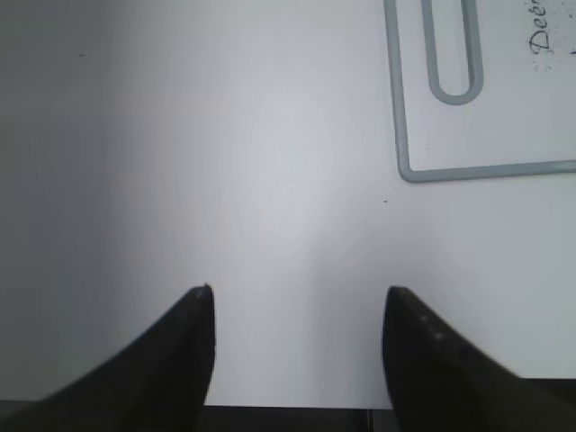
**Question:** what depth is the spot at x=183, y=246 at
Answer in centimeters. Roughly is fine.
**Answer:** 36 cm

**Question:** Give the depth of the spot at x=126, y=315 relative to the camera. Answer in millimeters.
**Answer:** 359 mm

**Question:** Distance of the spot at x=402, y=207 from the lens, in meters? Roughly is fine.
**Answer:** 0.34 m

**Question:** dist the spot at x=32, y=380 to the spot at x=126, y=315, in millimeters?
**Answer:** 94 mm

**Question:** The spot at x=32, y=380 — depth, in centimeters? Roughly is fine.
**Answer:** 36 cm

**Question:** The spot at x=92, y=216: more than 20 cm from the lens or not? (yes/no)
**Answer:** yes

